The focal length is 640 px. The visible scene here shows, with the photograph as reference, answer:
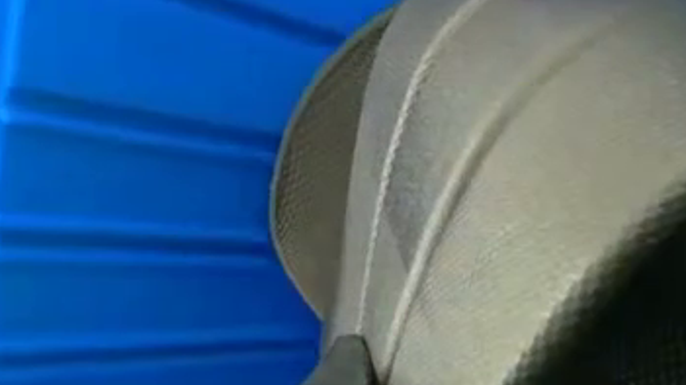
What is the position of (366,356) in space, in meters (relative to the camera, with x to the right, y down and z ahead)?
(0.003, 0.025, 0.094)

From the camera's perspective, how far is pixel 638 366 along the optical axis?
133mm

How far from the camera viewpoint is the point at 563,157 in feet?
0.233

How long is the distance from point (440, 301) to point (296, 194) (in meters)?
0.078

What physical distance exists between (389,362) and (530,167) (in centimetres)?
3.3

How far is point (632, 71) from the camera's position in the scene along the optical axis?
0.072 meters

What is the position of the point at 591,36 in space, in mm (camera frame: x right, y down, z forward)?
(30, -19, 81)

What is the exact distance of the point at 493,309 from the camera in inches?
2.72

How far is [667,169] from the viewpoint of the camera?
61mm

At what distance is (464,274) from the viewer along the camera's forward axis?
0.251 feet

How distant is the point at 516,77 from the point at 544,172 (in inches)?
0.68

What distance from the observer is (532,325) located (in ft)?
0.207

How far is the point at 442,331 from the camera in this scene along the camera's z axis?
7.6 centimetres

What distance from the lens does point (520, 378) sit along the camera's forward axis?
6.2 centimetres

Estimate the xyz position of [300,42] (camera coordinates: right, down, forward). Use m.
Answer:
(-0.013, -0.043, 0.187)
